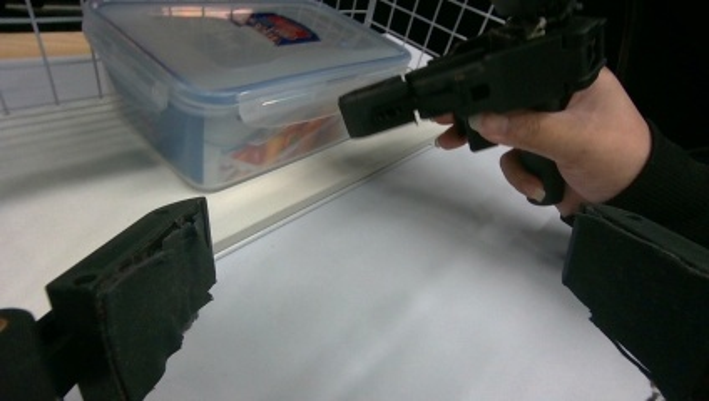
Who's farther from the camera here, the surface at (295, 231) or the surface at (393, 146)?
the surface at (393, 146)
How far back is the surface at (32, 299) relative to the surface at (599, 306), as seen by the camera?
7.0 cm
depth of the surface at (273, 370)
16.5 cm
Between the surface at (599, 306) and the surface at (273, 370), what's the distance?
13.6 cm
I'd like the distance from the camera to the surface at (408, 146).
32.2 cm
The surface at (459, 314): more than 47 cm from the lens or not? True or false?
false
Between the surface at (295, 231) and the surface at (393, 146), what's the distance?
12.9 cm
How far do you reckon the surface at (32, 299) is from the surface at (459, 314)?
20.7 cm
